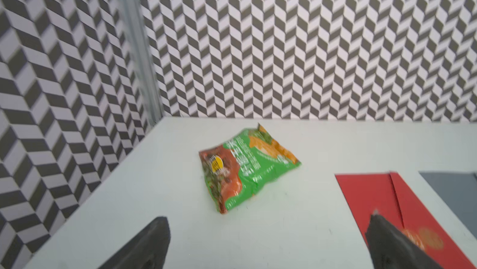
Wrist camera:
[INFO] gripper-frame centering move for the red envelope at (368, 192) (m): right: 0.17, then down: 0.17
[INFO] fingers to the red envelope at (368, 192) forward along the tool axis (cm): 17
